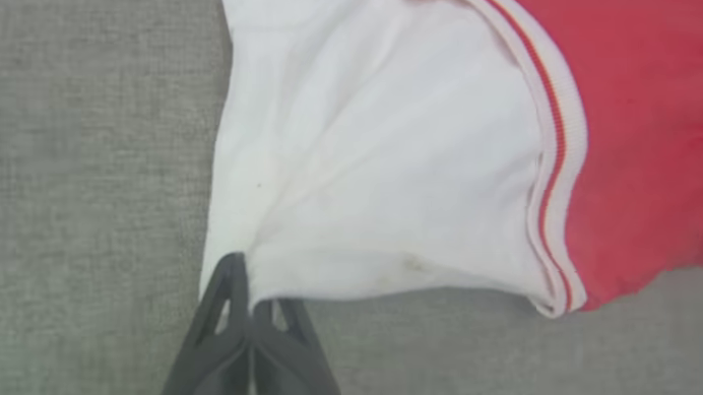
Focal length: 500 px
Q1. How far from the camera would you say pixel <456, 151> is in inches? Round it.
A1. 6 in

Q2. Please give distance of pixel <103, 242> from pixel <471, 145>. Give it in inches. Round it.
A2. 4 in

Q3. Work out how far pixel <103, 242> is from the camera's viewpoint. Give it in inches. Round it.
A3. 5 in

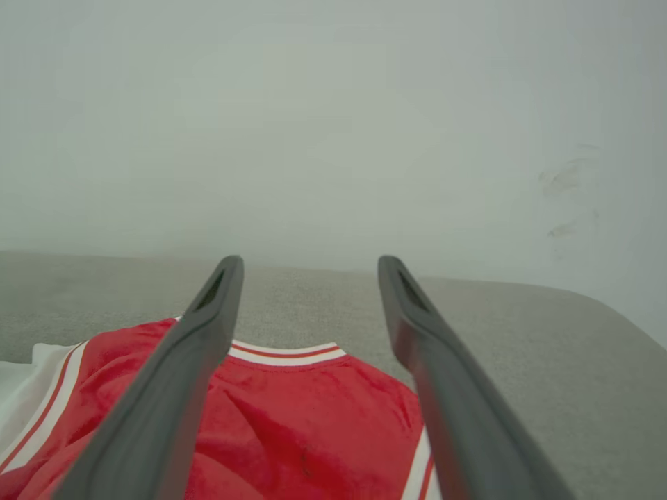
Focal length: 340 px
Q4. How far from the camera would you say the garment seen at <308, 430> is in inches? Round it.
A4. 9 in

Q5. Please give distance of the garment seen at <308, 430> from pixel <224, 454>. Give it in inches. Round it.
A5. 2 in

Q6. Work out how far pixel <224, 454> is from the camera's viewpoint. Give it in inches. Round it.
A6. 8 in

